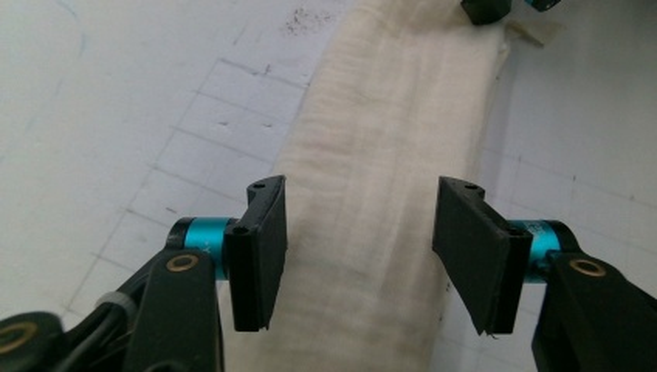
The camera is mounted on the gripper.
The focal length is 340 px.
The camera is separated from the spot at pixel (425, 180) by 11.9 cm.
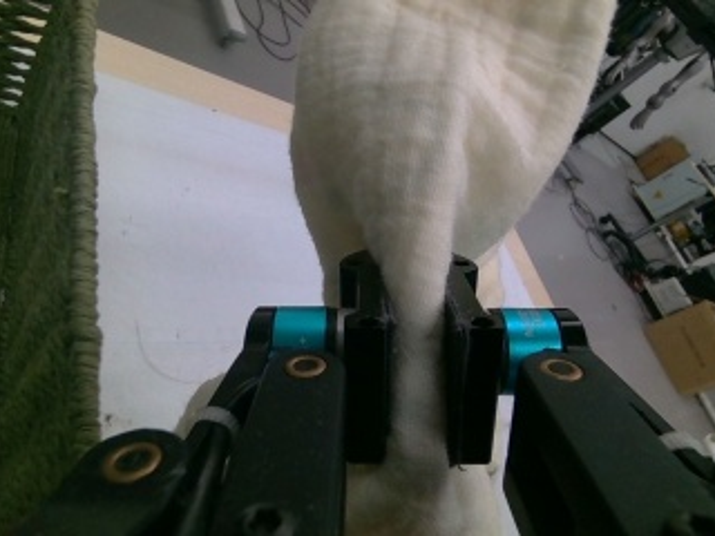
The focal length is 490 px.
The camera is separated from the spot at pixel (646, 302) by 315.9 cm.
